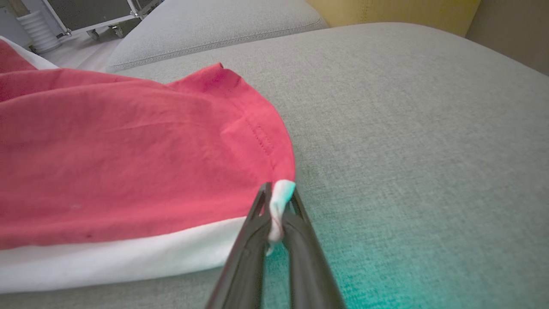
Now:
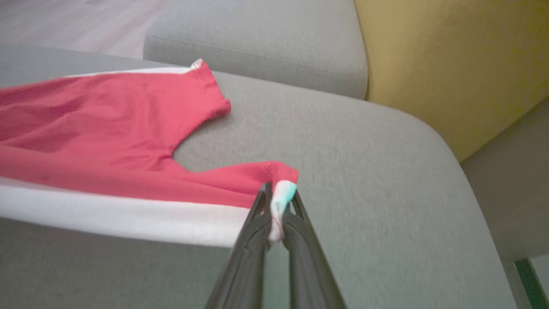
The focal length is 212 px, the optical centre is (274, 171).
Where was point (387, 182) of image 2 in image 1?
[404, 49]
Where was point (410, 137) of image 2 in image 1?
[399, 26]
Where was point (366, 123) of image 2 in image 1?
[351, 29]
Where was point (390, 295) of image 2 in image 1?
[485, 118]
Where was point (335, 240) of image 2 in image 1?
[387, 97]
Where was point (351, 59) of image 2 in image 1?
[306, 13]
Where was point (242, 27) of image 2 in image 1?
[193, 25]
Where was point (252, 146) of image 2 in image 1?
[248, 69]
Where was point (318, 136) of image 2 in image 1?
[311, 46]
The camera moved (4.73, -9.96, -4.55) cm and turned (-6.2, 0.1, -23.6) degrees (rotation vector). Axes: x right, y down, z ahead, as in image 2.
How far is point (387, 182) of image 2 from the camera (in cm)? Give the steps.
Same point in image 1: (404, 49)
Lens distortion: small
With the camera's turn undone = (404, 49) rotated by (6.2, -0.1, 23.6) degrees = (456, 85)
Disparity in y = 85 - 182 = -97 px
Pixels from centre = 85 - 171 = -86 px
Depth = (focal length · move down - pixels from centre · move ahead) / disparity = (212 · (-9.96) - (-86) · (-4.55)) / (-97) = (-2111.52 - 391.3) / (-97) = -2502.82 / (-97) = 25.8 cm
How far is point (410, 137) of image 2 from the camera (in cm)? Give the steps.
Same point in image 1: (399, 26)
Lens distortion: small
With the camera's turn undone = (399, 26) rotated by (6.2, -0.1, 23.6) degrees = (463, 59)
Disparity in y = 59 - 137 = -78 px
Pixels from centre = 59 - 171 = -112 px
Depth = (focal length · move down - pixels from centre · move ahead) / disparity = (212 · (-9.96) - (-112) · (-4.55)) / (-78) = (-2111.52 - 509.6) / (-78) = -2621.12 / (-78) = 33.6 cm
